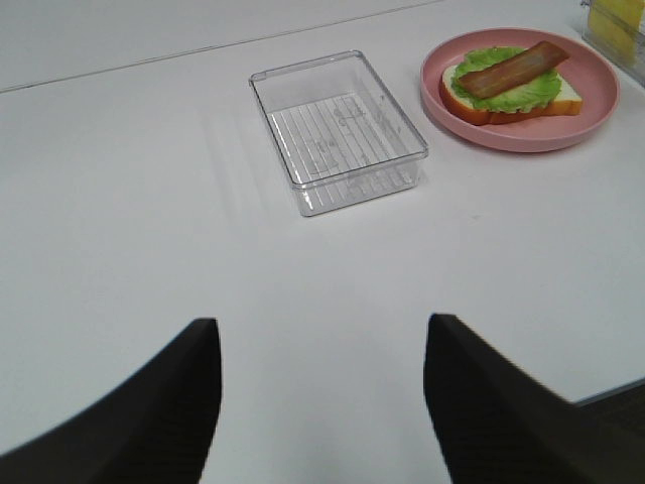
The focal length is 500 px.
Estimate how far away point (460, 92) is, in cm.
55.0
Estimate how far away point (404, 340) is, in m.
0.386
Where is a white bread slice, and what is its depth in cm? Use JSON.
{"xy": [567, 103], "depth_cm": 53.6}
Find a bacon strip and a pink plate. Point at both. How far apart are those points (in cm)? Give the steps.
Bacon strip: pixel (525, 66), depth ≈ 55.6 cm
Pink plate: pixel (586, 70), depth ≈ 57.4 cm
Difference in the image plane ≈ 7.6 cm
Depth difference = 57.4 − 55.6 = 1.8 cm
Straight-line distance = √(difference in the image plane² + depth difference²) = √(7.6² + 1.8²) = 7.8 cm
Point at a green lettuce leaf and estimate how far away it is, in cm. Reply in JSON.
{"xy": [536, 93], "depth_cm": 53.7}
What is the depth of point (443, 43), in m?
0.607
